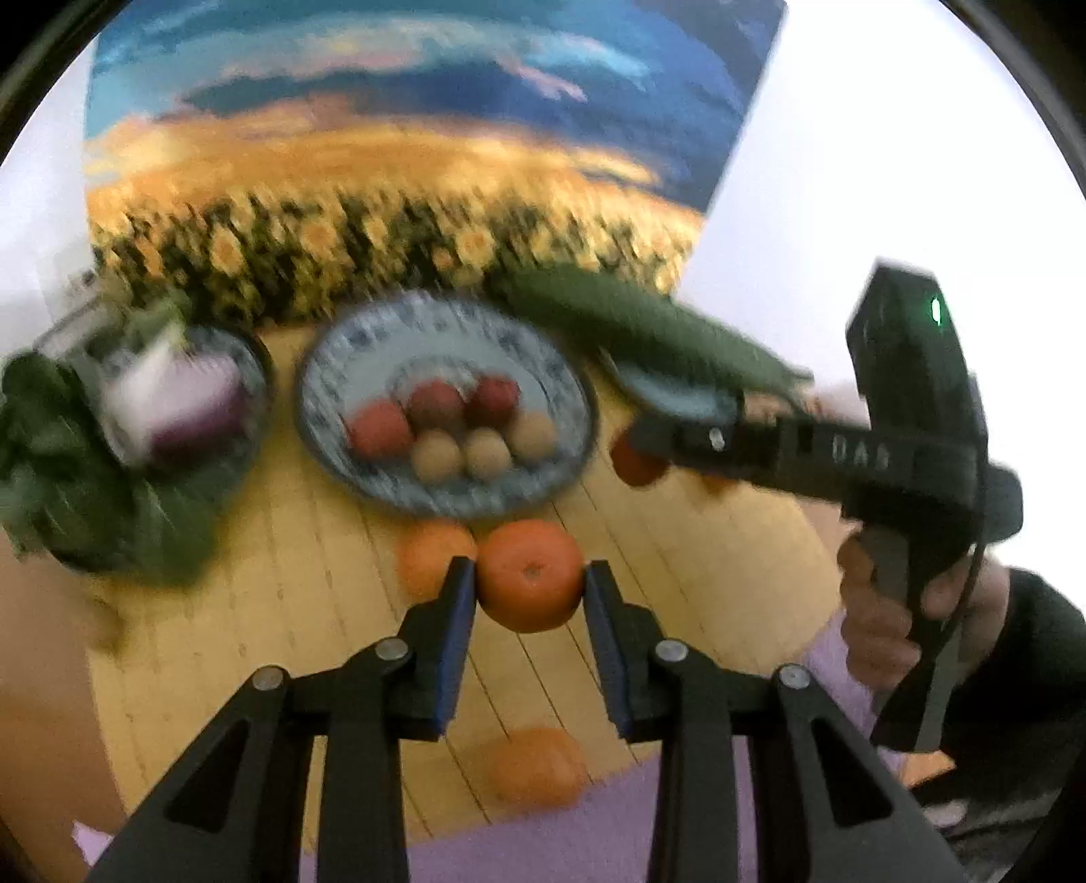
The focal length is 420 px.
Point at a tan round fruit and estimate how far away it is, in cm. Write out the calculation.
Pixel: (435, 455)
Edges: (423, 433), (447, 480)
Size in pixels = √((447 − 423)² + (480 − 433)²) = 53 px
Physical size ≈ 2.5 cm
Depth = focal length × physical size ÷ size in pixels = 420 × 2.5 ÷ 53 = 19.8 cm
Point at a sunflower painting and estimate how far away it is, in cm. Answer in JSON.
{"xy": [284, 160], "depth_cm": 16.2}
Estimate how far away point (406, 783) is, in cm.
12.0
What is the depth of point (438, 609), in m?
0.094
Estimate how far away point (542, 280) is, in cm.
25.8
